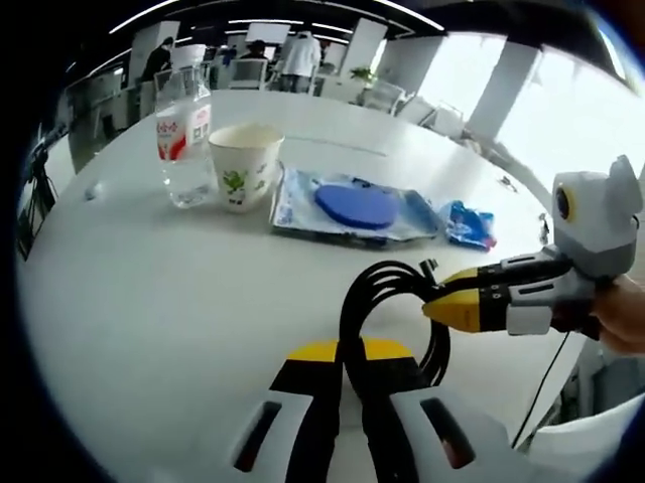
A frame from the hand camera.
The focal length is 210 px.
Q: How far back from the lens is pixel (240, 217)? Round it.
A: About 0.21 m.
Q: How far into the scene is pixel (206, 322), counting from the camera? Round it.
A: About 0.13 m.
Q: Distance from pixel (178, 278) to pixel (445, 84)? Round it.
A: About 4.25 m.
